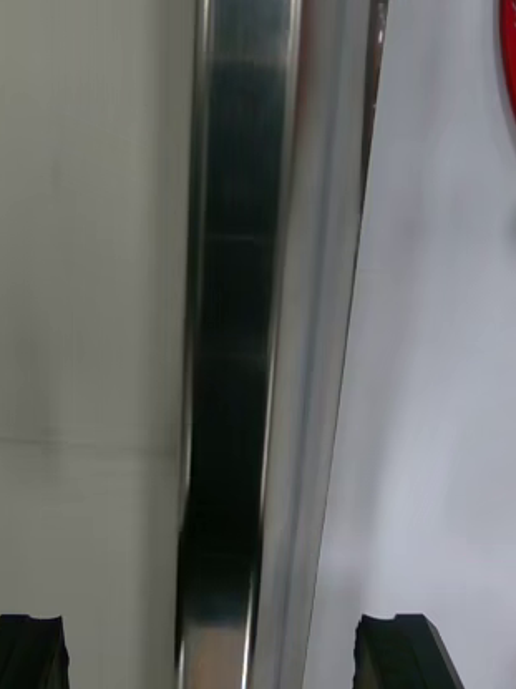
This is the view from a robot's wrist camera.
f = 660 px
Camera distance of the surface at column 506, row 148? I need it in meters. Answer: Approximately 0.097 meters.
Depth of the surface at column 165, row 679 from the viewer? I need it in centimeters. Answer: Approximately 13.6 centimeters.
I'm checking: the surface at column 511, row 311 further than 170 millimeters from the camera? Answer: No.
